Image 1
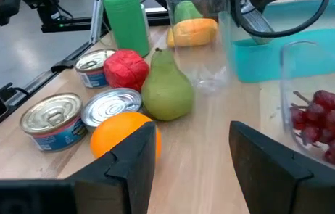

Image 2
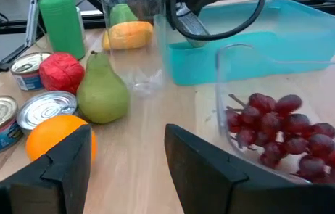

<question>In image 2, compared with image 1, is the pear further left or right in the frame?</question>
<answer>left</answer>
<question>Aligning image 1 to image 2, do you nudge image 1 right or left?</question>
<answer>left</answer>
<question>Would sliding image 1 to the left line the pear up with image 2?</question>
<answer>yes</answer>
